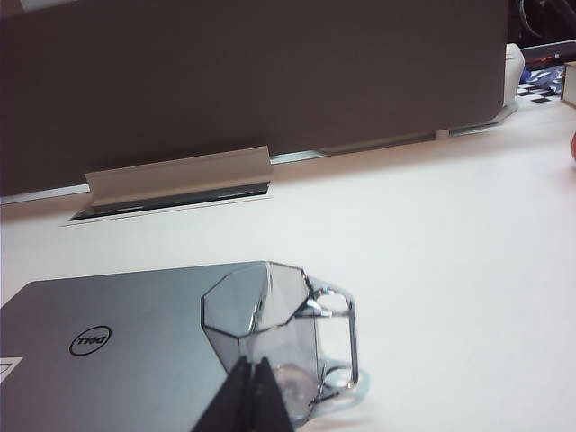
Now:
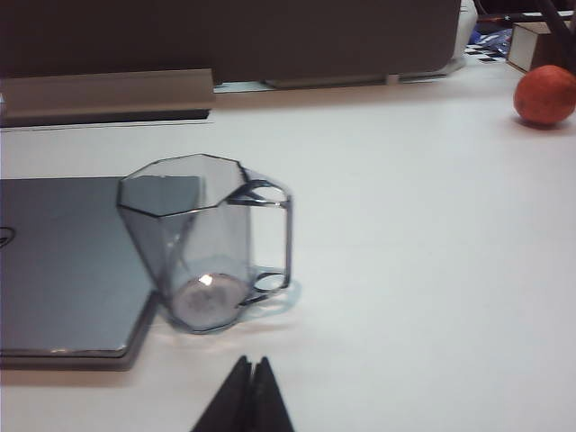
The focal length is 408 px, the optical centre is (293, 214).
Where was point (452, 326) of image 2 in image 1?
[525, 419]
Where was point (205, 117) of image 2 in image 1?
[265, 192]
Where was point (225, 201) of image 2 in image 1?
[294, 316]
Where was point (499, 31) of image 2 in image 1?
[550, 67]
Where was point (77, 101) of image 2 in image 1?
[152, 186]
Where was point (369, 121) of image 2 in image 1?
[422, 183]
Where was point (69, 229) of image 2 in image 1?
[156, 324]
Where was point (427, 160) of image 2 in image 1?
[486, 225]
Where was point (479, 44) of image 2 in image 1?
[530, 83]
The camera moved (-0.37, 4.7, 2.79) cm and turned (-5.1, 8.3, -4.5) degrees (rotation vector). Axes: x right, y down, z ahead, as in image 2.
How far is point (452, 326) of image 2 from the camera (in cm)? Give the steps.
In image 1: (525, 419)
Lens distortion: small
Without the rotation = (525, 419) rotated by (5.1, -8.3, 4.5) degrees = (432, 378)
Parallax in y = 378 - 326 = 52 px
Pixels from centre = 378 - 214 = 164 px
Depth = (focal length · move down - pixels from centre · move ahead) / parallax = (408 · 4.7 - 164 · 2.79) / 52 = (1917.6 - 457.56) / 52 = 1460.04 / 52 = 28.1 cm
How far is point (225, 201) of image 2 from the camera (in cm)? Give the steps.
In image 1: (294, 316)
Lens distortion: small
Without the rotation = (294, 316) rotated by (5.1, -8.3, 4.5) degrees = (228, 277)
Parallax in y = 277 - 201 = 76 px
Pixels from centre = 277 - 214 = 63 px
Depth = (focal length · move down - pixels from centre · move ahead) / parallax = (408 · 4.7 - 63 · 2.79) / 76 = (1917.6 - 175.77) / 76 = 1741.83 / 76 = 22.9 cm
